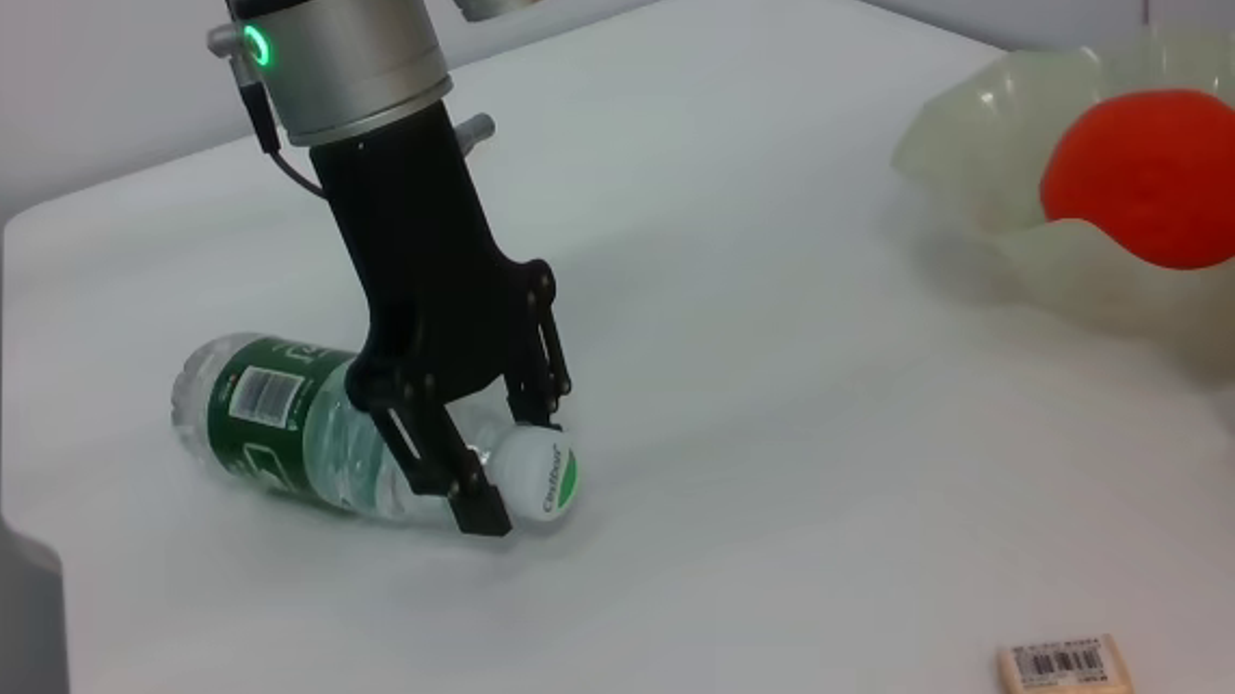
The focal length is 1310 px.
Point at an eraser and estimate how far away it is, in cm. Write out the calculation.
Location: (1067, 677)
Edges: (1004, 691), (1130, 674)
Span in pixels = sqrt((1130 - 1004)^2 + (691 - 674)^2) = 127 px
Actual span ≈ 3.4 cm
Distance from the camera = focal length * actual span / span in pixels = 1310 * 3.4 / 127 = 35.1 cm
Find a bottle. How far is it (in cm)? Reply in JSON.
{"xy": [293, 418], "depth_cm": 49.6}
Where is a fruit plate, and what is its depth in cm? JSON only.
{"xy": [967, 148], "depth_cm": 61.1}
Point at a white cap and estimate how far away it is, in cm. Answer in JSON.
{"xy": [539, 481], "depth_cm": 45.2}
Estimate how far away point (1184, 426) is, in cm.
46.1
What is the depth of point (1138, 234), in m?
0.53
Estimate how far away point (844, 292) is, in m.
0.59
